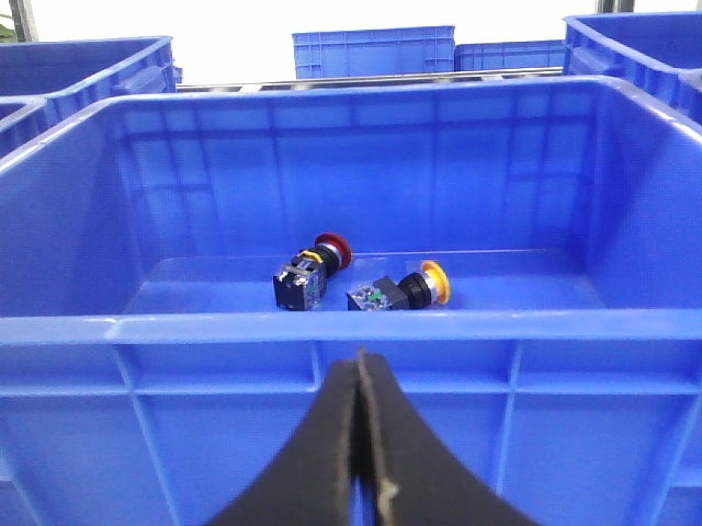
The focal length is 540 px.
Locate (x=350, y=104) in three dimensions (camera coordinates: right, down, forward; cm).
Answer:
(0.2, -12.1, 45.0)

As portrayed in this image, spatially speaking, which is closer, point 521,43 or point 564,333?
point 564,333

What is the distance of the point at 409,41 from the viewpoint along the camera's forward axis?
1.42m

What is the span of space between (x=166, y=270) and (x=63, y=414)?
0.32 m

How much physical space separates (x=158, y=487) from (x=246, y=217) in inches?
12.24

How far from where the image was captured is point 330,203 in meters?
0.50

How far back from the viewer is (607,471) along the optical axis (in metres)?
0.22

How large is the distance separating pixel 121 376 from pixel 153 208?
13.25 inches

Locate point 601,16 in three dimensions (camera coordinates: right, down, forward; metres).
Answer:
(0.335, -0.308, 0.719)

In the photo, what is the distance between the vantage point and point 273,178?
487 millimetres

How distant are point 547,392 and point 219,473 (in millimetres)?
133

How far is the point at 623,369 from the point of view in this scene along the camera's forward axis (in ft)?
0.62

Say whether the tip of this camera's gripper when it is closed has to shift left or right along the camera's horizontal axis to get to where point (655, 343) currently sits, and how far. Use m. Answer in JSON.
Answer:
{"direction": "right", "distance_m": 0.099}

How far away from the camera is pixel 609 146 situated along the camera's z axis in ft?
1.39

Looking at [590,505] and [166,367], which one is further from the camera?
[590,505]

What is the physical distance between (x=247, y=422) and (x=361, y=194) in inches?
12.29

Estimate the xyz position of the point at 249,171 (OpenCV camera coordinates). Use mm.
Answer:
(-88, -71, 485)

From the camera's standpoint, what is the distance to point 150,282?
1.644 ft

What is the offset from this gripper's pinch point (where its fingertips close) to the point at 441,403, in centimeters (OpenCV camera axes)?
(3.2, 2.5, 8.4)

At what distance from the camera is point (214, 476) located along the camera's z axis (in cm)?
22.4

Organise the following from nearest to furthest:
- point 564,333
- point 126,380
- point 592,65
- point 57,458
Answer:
point 564,333 < point 126,380 < point 57,458 < point 592,65

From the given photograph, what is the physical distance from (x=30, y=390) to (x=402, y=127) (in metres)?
0.34

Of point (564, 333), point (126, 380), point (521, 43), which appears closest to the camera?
point (564, 333)

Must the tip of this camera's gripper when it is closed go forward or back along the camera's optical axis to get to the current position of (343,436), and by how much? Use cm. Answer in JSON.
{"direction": "back", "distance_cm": 3.5}

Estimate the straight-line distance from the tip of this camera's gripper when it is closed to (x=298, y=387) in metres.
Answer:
0.08

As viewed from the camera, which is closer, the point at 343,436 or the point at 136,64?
the point at 343,436

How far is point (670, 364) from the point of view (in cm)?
18.6
